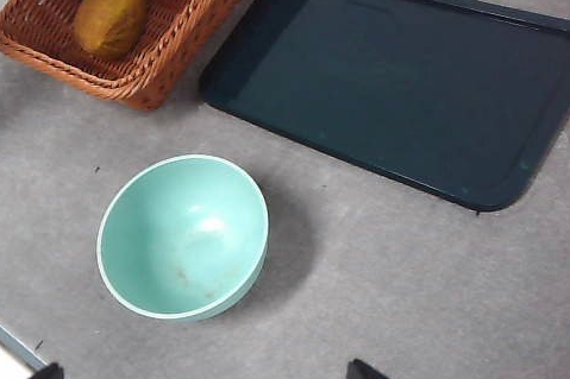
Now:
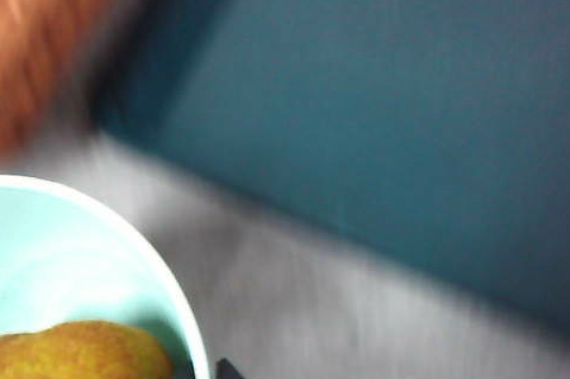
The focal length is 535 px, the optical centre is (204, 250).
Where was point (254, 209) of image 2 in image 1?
[280, 140]
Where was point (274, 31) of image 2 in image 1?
[299, 56]
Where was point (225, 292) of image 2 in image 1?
[262, 177]
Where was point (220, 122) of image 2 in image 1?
[267, 99]
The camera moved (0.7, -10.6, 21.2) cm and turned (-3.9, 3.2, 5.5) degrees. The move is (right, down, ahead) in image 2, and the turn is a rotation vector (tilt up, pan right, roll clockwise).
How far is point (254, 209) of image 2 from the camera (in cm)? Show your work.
Same point in image 1: (280, 140)
Lens distortion: small
With the camera's turn undone = (280, 140) rotated by (3.9, -3.2, -5.5) degrees = (238, 97)
Shift in y = 97 - 209 = -112 px
Pixels from centre = 97 - 250 = -153 px
Depth = (focal length * move down - pixels from centre * move ahead) / shift = (535 * (-10.6) - (-153) * 21.2) / (-112) = (-5671 - (-3243.6)) / (-112) = -2427.4 / (-112) = 21.7 cm
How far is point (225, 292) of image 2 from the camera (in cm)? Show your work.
Same point in image 1: (262, 177)
Lens distortion: small
With the camera's turn undone = (262, 177) rotated by (3.9, -3.2, -5.5) degrees = (223, 136)
Shift in y = 136 - 292 = -156 px
Pixels from centre = 136 - 250 = -114 px
Depth = (focal length * move down - pixels from centre * move ahead) / shift = (535 * (-10.6) - (-114) * 21.2) / (-156) = (-5671 - (-2416.8)) / (-156) = -3254.2 / (-156) = 20.9 cm
